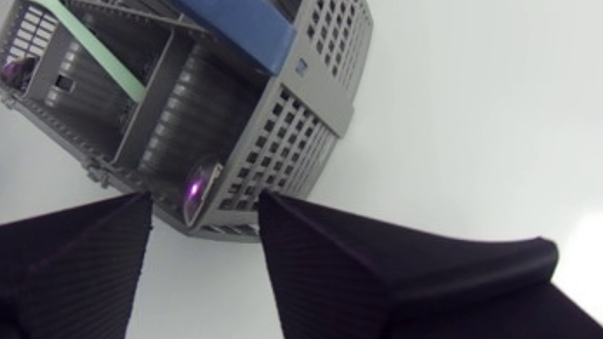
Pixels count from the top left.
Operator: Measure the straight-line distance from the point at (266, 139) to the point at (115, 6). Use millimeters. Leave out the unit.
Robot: 118
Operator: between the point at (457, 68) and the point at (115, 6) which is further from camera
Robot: point at (457, 68)
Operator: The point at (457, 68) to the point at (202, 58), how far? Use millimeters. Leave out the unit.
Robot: 155
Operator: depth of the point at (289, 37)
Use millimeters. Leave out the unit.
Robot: 131
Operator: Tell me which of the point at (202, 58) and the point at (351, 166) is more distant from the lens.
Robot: point at (351, 166)
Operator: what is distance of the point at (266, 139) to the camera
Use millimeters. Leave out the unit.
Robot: 156
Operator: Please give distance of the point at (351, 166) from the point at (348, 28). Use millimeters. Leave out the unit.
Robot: 86
